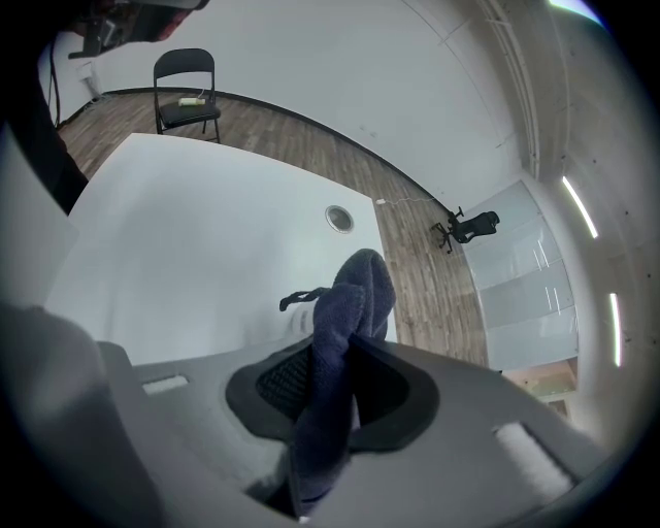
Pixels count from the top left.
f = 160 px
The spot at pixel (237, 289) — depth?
Its depth is about 16.9 cm.
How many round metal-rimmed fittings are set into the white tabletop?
There is one round fitting in the tabletop.
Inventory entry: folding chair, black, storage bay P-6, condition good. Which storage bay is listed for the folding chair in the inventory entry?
Storage bay P-6
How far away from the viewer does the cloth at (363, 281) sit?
It's roughly 11.2 cm from the lens.
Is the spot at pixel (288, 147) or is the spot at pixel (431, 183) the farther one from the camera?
The spot at pixel (431, 183) lies farther out.
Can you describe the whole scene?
A gripper is holding a dark bluish piece of fabric over a white table in a mostly empty room. Chairs stand on the floor beyond the table, along with plain white walls and a glass partition. Long lights shine on the right side of the view.
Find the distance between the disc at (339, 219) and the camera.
Around 29.7 cm.
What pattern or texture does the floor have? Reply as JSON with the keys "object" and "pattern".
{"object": "floor", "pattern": "wood-grain planks"}
